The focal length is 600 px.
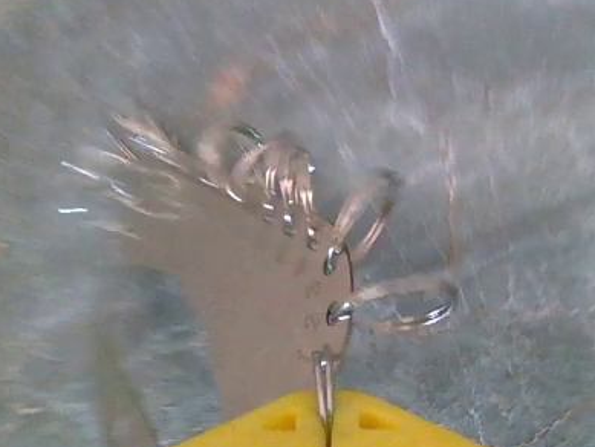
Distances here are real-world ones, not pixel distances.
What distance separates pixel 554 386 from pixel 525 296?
0.090 ft

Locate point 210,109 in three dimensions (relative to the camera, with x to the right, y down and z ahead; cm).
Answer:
(-3.2, -4.2, 21.9)

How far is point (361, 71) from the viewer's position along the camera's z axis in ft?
0.653

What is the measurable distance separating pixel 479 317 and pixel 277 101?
0.326 feet

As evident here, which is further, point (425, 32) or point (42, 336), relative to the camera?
point (42, 336)

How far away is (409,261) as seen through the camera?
0.192 meters

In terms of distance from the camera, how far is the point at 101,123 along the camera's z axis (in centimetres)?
23.6

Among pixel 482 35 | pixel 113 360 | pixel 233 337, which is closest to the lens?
pixel 482 35

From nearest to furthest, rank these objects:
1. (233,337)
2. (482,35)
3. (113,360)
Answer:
(482,35)
(233,337)
(113,360)

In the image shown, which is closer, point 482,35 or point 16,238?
point 482,35

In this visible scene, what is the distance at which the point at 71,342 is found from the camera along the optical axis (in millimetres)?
237

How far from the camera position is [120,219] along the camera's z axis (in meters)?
0.231

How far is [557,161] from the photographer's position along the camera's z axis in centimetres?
17.6

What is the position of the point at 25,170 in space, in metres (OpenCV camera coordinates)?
(-0.110, -0.022, 0.248)

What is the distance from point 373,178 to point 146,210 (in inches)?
3.41

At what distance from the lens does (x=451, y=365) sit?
18.6cm

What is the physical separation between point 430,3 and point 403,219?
0.072 metres

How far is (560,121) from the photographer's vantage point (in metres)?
0.176

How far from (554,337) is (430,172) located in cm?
6.3

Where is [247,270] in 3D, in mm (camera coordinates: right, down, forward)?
(-17, 16, 204)

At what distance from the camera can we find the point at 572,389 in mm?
173

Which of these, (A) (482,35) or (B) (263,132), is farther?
(B) (263,132)

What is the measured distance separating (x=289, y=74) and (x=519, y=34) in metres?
0.078
